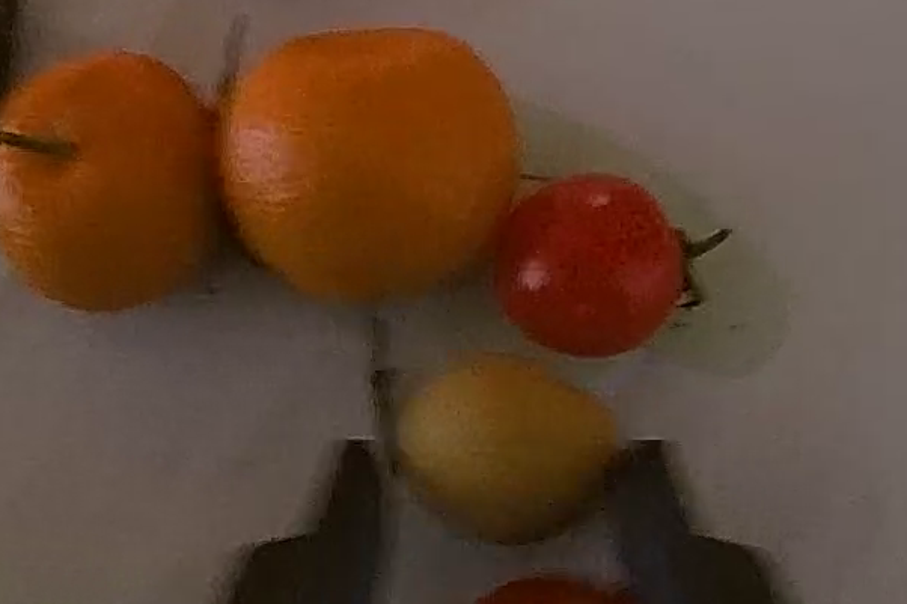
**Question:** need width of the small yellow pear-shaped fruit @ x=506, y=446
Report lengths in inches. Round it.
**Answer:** roughly 1in

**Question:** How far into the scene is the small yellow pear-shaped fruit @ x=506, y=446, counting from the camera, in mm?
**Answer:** roughly 106mm

